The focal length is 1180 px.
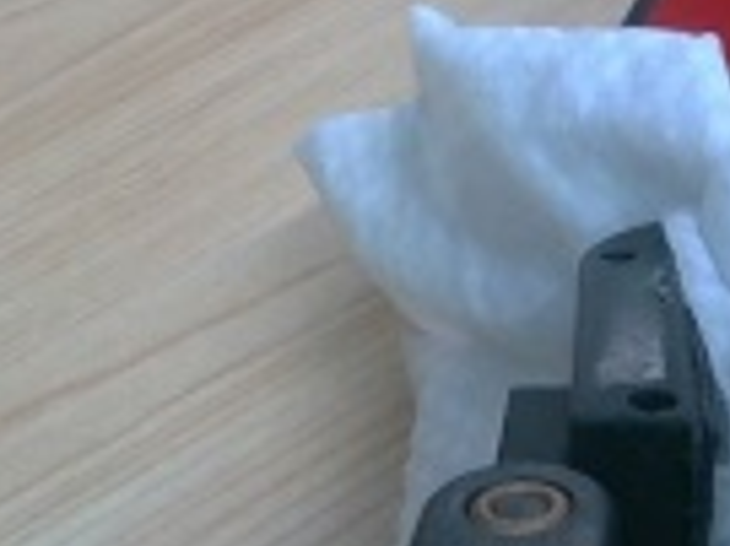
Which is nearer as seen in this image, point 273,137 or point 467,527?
point 467,527

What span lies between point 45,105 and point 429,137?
9.2 centimetres

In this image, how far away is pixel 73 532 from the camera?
15.2 cm

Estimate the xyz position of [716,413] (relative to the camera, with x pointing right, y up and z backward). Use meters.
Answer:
(0.026, -0.011, -0.085)

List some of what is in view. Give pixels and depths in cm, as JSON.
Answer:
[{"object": "crumpled white wipe", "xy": [554, 154], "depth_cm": 10.1}]

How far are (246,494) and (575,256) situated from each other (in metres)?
0.063

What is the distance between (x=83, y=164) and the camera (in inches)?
7.36

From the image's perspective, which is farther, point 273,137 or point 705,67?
point 273,137

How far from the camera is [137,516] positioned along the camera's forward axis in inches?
5.99

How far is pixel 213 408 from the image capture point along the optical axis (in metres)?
0.160

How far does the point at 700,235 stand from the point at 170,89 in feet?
0.391

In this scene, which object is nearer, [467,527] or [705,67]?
[467,527]

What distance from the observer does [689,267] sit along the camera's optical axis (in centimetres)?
9.1

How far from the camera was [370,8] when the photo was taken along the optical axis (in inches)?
7.95

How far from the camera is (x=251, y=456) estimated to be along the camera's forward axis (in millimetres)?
155

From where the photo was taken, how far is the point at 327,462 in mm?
153

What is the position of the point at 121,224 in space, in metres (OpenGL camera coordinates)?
(-0.033, 0.007, -0.179)
